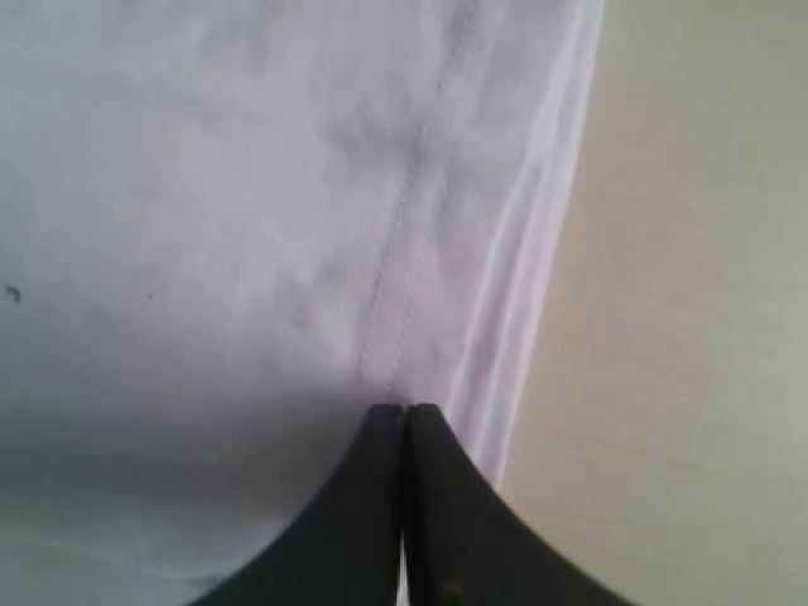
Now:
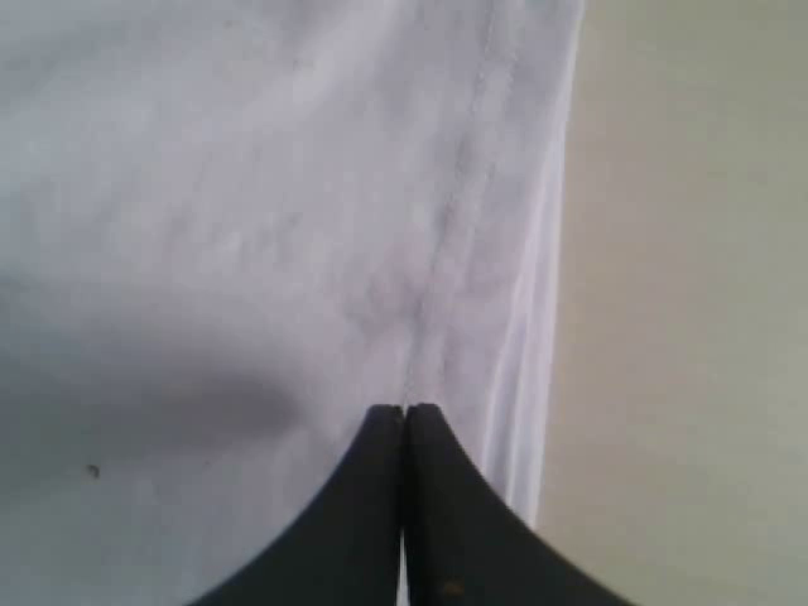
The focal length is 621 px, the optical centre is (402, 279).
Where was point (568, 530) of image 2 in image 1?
[566, 403]
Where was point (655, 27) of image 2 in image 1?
out of view
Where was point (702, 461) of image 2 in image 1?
[717, 329]
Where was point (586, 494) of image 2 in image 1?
[587, 365]
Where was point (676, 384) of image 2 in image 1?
[694, 244]
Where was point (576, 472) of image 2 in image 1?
[578, 342]
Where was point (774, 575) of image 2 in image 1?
[785, 449]
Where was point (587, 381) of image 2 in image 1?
[596, 241]
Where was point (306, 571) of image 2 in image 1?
on the gripper
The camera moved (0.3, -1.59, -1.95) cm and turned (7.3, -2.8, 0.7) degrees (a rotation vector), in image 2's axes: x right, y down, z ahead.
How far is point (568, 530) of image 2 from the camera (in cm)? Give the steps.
Same point in image 1: (566, 403)
Lens distortion: small
With the camera's turn undone = (566, 403) rotated by (-7.3, 2.8, -0.7) degrees = (607, 488)
Parallax in y = 488 − 530 = -42 px
Pixels from centre = 488 − 279 = 209 px
Depth = (focal length × move down − pixels from centre × move ahead) ÷ parallax = (621 × (-1.59) − 209 × (-1.95)) ÷ (-42) = (-987.39 − (-407.55)) ÷ (-42) = -579.84 ÷ (-42) = 13.8 cm
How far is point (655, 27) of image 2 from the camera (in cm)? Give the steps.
Same point in image 1: out of view, so can't triangulate
Estimated depth ≈ 14.7 cm
